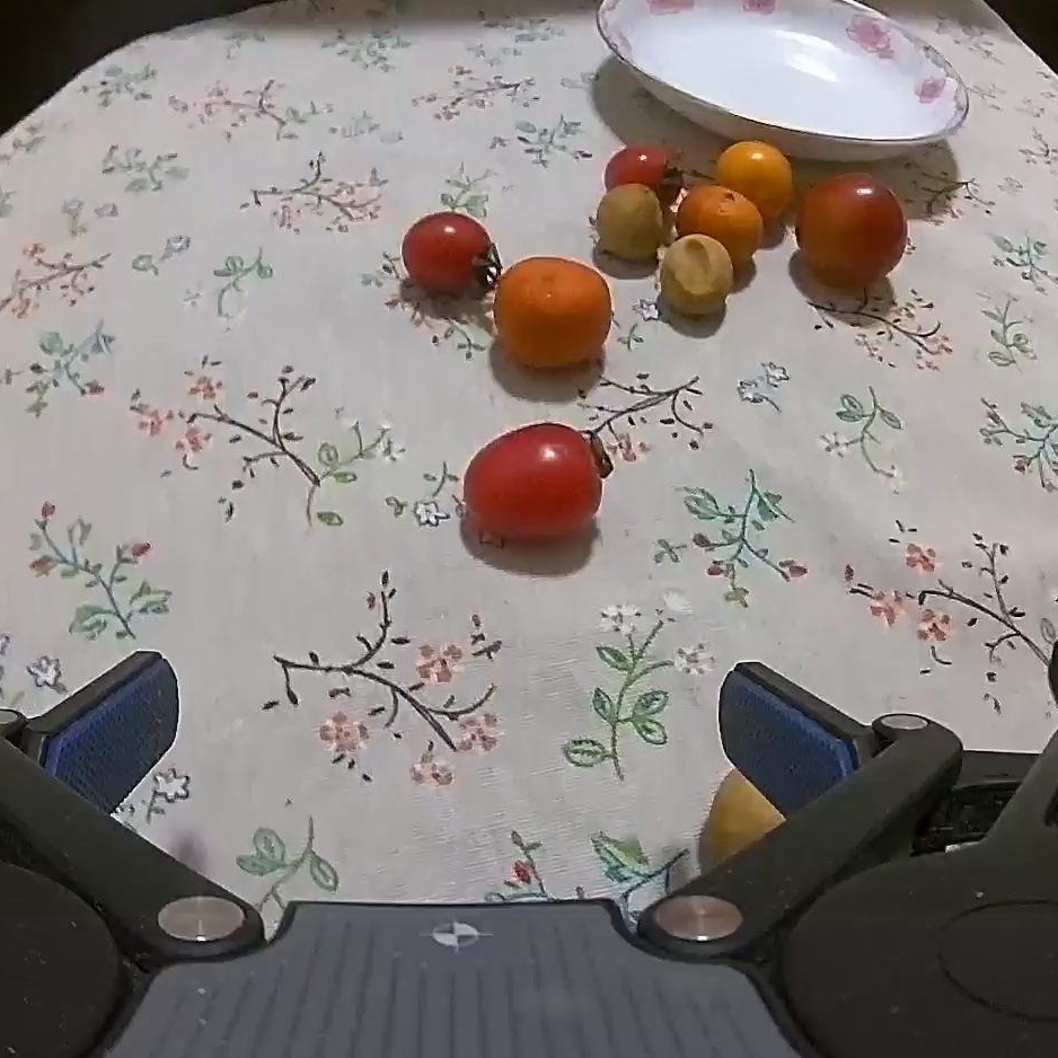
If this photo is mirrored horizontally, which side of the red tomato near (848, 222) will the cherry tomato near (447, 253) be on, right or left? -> right
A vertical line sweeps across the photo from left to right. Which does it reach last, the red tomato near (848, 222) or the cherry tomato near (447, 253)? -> the red tomato
